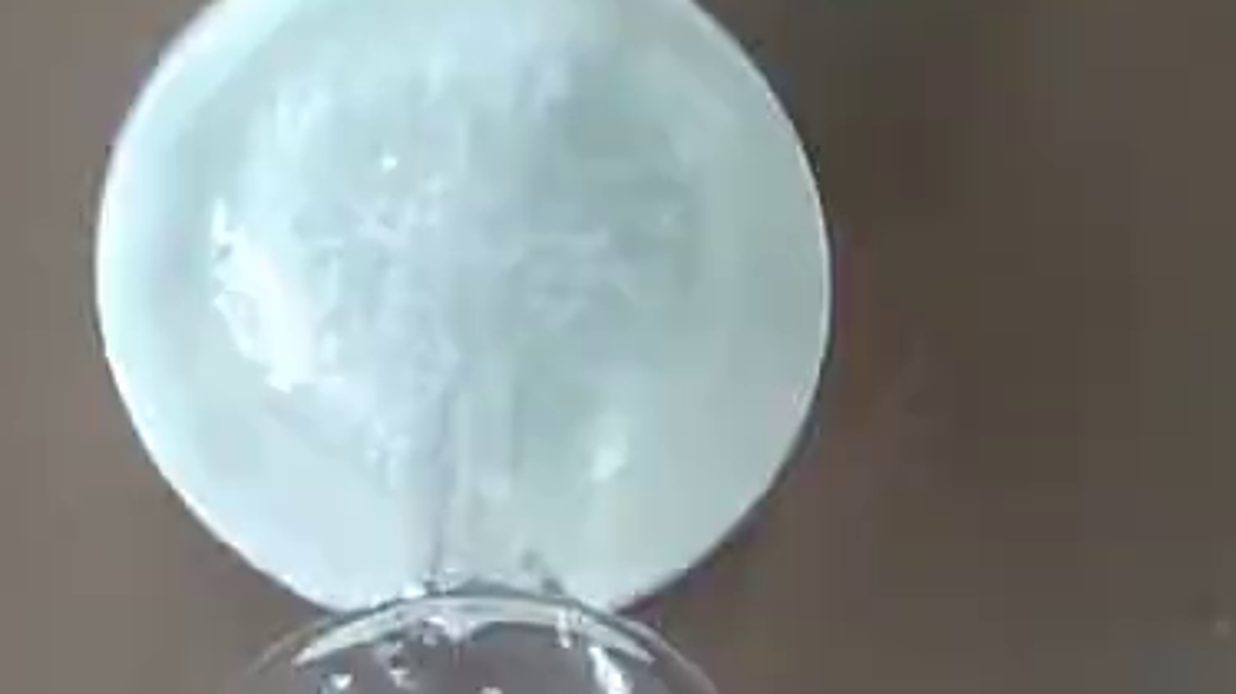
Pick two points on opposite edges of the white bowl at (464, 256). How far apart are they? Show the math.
Real span ≈ 11.7 cm
Edge pixels: (97, 261), (824, 261)
Apparent span = 824 - 97 = 727 px
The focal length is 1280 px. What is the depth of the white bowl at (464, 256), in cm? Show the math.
Distance from the camera = focal length · real span / apparent span = 1280 · 11.7 / 727 = 20.6 cm
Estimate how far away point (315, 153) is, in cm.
21.4
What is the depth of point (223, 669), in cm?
27.9
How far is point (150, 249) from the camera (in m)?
0.207
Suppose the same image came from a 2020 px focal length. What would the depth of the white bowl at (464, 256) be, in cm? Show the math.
Distance from the camera = focal length · real span / apparent span = 2020 · 11.7 / 727 = 32.5 cm
